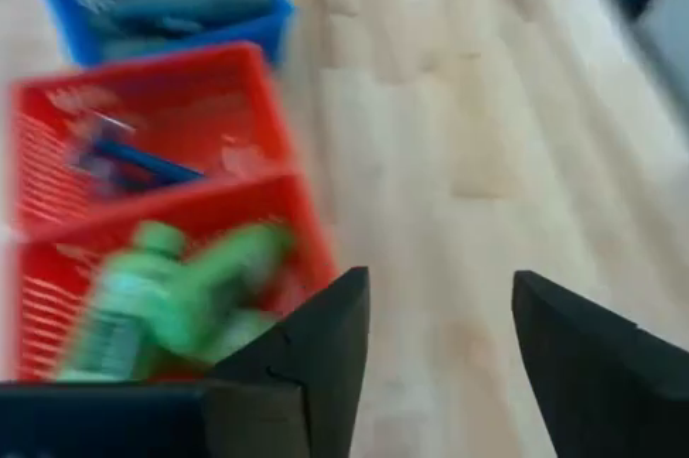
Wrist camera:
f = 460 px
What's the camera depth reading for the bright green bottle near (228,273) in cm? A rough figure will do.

It's 26 cm away.

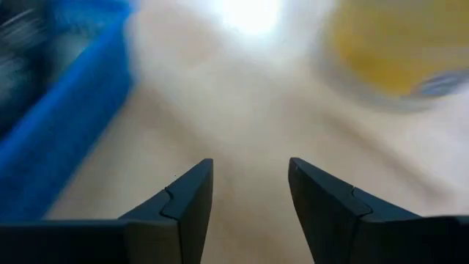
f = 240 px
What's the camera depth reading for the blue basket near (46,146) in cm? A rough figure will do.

It's 10 cm away.

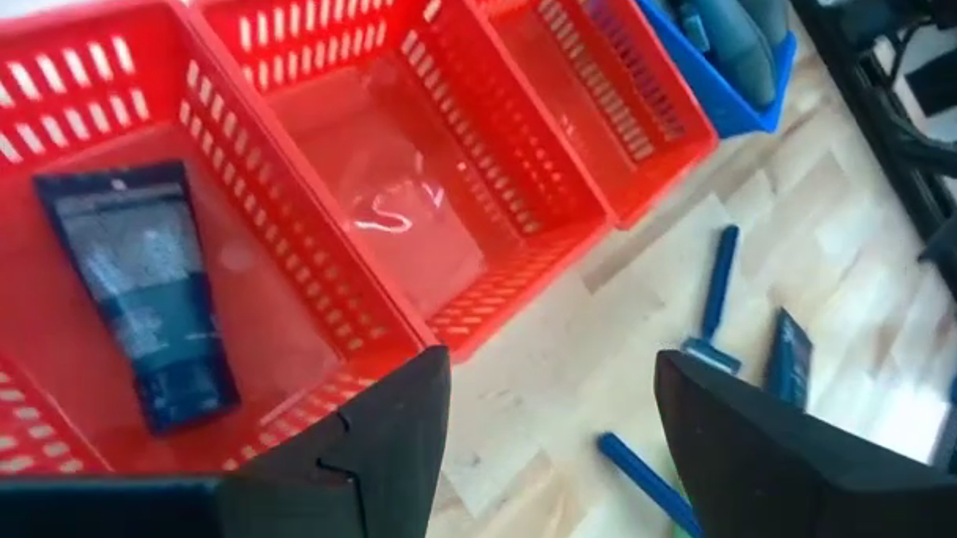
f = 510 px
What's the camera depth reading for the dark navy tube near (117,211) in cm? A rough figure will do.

It's 19 cm away.

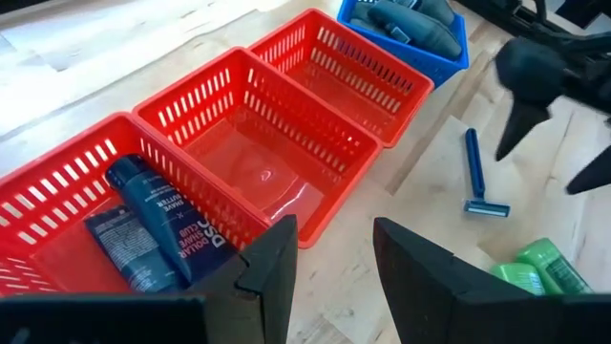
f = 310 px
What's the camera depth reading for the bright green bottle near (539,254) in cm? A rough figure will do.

It's 28 cm away.

